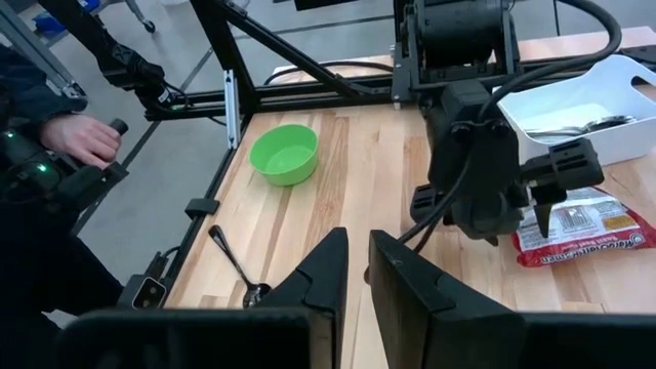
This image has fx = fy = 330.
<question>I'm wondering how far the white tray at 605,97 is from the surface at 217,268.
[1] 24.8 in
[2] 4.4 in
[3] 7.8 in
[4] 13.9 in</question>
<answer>[1]</answer>
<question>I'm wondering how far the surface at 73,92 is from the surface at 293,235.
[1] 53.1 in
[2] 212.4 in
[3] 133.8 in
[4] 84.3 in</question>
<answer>[3]</answer>
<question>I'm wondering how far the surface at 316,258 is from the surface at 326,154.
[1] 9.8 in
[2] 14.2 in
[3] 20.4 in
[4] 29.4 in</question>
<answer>[3]</answer>
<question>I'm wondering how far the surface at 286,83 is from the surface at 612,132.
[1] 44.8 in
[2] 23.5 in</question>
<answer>[2]</answer>
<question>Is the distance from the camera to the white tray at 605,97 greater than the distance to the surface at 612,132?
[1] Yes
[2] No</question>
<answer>[1]</answer>
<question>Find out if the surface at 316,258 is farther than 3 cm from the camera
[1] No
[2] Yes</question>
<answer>[2]</answer>
